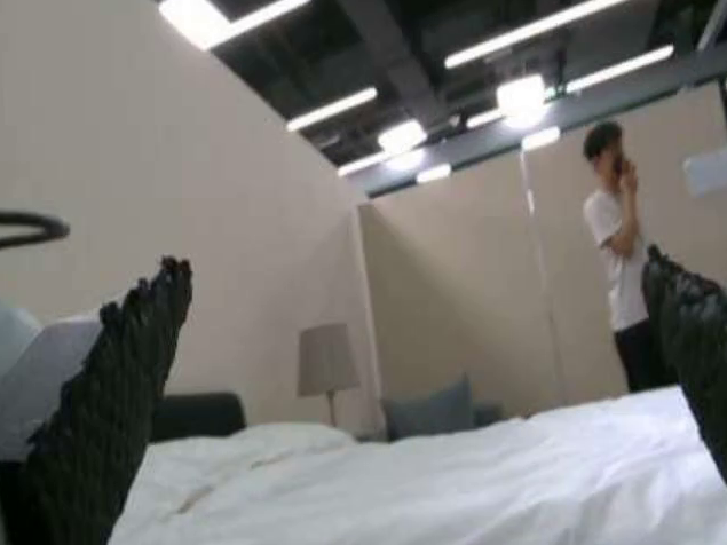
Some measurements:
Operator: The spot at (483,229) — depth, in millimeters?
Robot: 3923
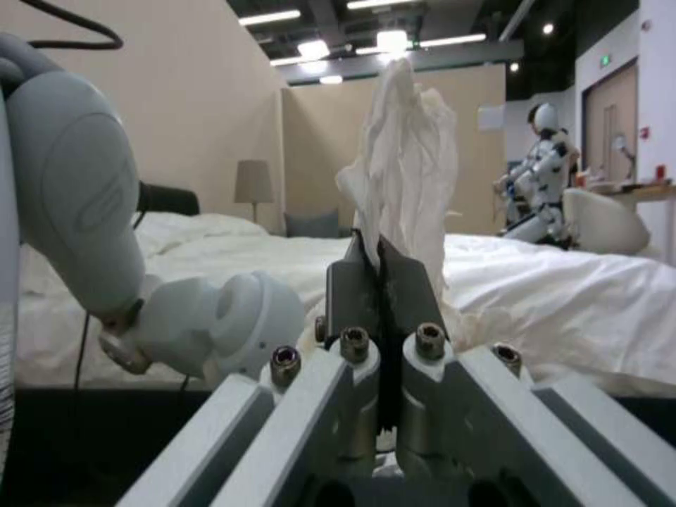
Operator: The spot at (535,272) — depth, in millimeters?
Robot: 810
